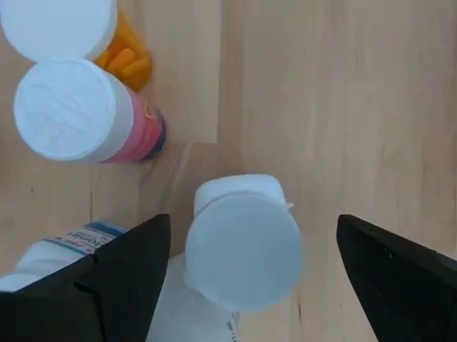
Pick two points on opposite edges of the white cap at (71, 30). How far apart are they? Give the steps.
Real size ≈ 4.3 cm
Edge pixels: (4, 30), (114, 30)
Size in the image = 114 − 4 = 110 px
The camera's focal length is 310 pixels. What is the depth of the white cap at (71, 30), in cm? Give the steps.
Distance = focal length × real size ÷ size in the image = 310 × 4.3 ÷ 110 = 12.1 cm
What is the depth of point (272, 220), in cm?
10.0
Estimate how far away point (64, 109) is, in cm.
10.9
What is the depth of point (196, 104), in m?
0.185
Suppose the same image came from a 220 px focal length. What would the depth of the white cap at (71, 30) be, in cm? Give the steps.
Distance = focal length × real size ÷ size in the image = 220 × 4.3 ÷ 110 = 8.6 cm
